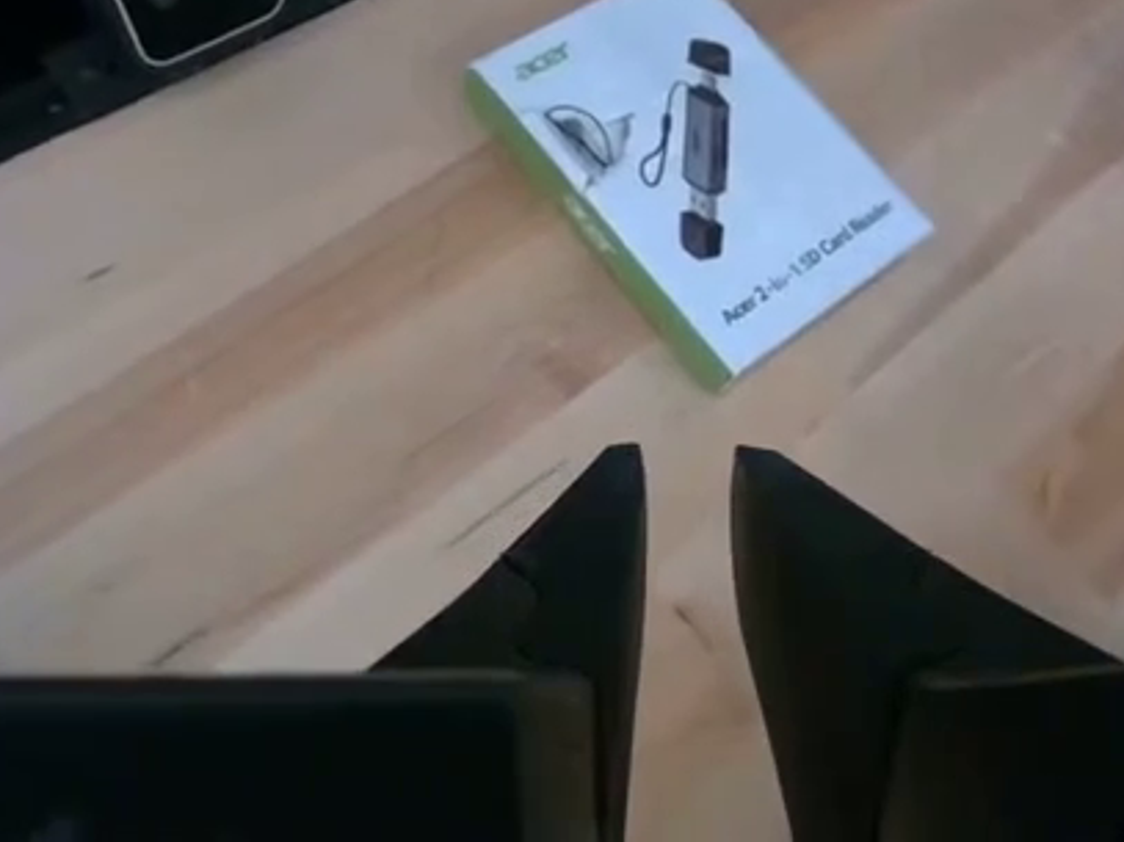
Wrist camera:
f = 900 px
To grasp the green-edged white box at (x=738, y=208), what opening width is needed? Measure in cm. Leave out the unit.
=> 11.4
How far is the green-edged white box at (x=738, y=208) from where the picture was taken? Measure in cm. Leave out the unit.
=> 24.8
